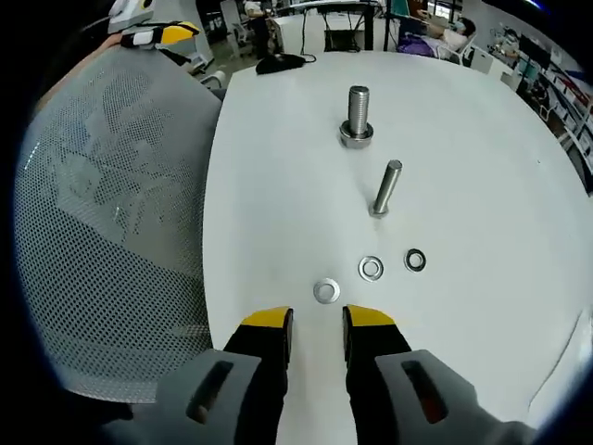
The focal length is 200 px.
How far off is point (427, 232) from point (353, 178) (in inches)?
3.38

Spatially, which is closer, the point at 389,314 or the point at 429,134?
the point at 389,314

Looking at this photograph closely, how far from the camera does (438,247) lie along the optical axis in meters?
0.143

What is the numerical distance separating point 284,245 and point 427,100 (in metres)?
0.331

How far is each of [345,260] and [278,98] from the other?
271 mm

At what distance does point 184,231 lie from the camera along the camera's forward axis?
19.9cm

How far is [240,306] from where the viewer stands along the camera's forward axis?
5.51 inches

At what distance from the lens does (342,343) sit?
12.1cm

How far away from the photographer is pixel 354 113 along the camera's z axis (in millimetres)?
164

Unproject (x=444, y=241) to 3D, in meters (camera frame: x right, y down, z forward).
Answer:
(0.120, 0.018, 0.144)

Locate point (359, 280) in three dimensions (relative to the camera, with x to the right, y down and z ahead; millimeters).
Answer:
(37, 45, 141)

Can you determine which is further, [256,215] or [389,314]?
[256,215]

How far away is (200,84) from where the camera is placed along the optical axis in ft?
0.845

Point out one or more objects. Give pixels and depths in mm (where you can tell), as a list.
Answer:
- white round-edged counter [481, 148]
- thick threaded steel stud [358, 115]: 164 mm
- thin steel bolt [386, 188]: 126 mm

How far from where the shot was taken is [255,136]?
0.228 metres

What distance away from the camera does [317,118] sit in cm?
23.1

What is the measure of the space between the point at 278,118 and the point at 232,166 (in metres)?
0.097

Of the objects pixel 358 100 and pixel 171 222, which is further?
pixel 171 222
